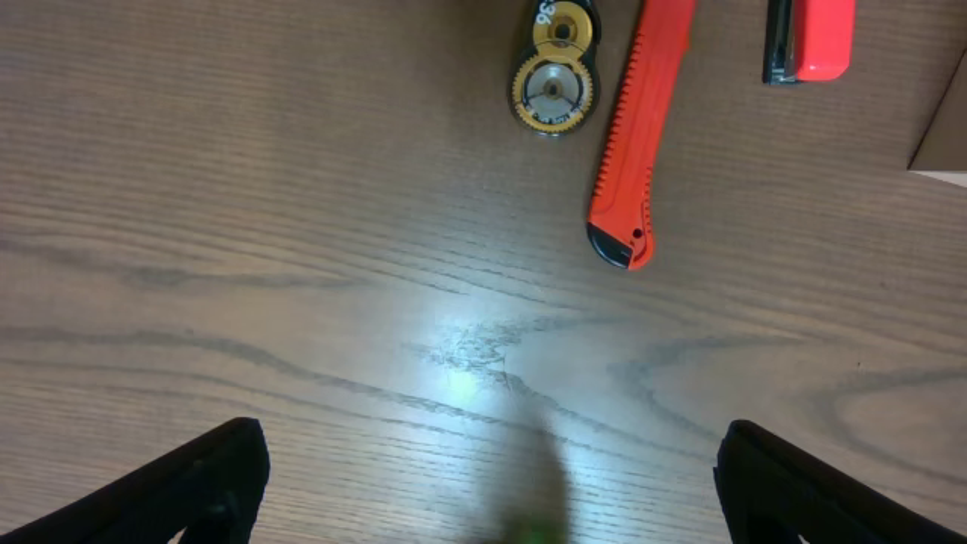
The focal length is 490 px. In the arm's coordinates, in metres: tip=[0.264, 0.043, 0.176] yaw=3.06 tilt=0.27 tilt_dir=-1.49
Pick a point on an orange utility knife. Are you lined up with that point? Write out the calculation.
Orange utility knife: at (620, 216)
Spot straight below the gripper: (500, 270)
Error right in the image ≈ 0.063 m
Error up in the image ≈ 0.032 m
Image right, in the arm's axes = (cos(yaw), sin(yaw)) = (cos(3.06), sin(3.06)) = (-0.997, 0.082)
Image up, in the arm's axes = (-sin(yaw), cos(yaw)) = (-0.082, -0.997)
Move = error right × image right + error up × image up = 0.063 × (-0.997, 0.082) + 0.032 × (-0.082, -0.997) = (-0.065, -0.027) m
Goal = tip + move = (0.264, 0.043) + (-0.065, -0.027) = (0.199, 0.016) m
Length of the move = √((-0.065)² + (-0.027)²) = 0.070 m
Lined up (within 0.02 m)? 0.070 ≥ 0.02, so no
